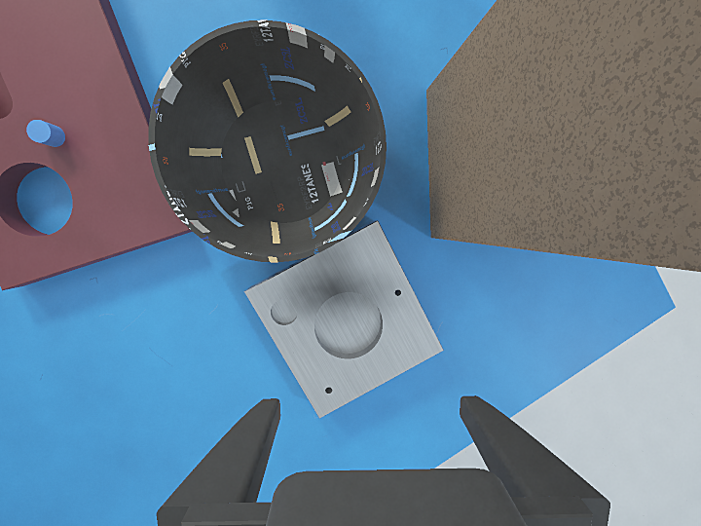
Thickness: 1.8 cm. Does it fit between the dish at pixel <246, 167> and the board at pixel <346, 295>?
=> No
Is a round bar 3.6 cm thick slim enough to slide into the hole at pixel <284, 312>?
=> No
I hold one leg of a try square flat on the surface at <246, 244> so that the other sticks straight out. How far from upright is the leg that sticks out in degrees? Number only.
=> 77
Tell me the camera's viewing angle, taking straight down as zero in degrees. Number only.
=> 8
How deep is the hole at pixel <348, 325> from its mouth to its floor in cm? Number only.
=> 0.9
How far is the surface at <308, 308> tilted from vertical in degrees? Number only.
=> 90
